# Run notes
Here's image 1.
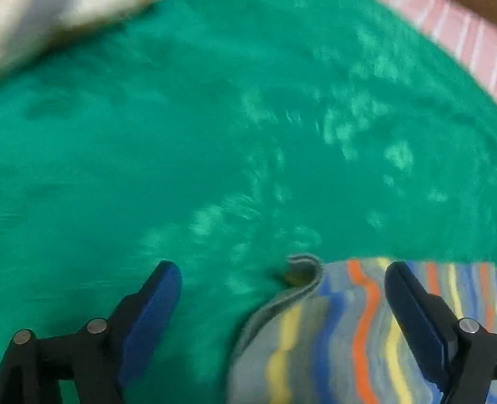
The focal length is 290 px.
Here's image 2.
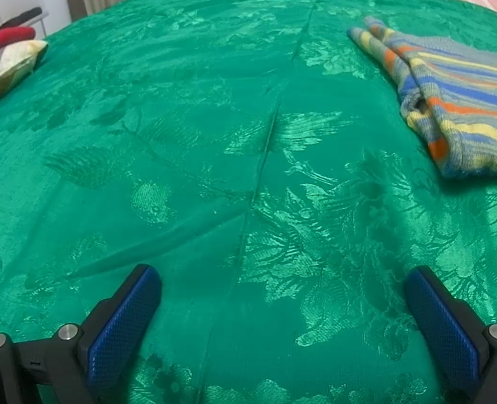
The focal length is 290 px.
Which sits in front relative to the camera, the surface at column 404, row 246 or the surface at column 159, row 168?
The surface at column 404, row 246.
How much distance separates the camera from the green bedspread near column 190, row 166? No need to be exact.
13 cm.
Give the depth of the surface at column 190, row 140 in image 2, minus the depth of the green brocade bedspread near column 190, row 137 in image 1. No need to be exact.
-5 cm.
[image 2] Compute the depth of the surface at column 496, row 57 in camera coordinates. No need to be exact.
24 cm.
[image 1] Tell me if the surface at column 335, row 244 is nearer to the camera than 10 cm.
Nope.
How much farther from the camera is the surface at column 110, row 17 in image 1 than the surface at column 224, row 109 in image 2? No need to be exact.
3 cm.
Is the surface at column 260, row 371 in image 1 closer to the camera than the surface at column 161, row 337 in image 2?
Nope.
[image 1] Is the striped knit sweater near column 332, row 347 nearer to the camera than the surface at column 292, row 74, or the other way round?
The striped knit sweater near column 332, row 347.
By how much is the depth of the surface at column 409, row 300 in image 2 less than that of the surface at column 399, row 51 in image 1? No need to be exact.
35 cm.
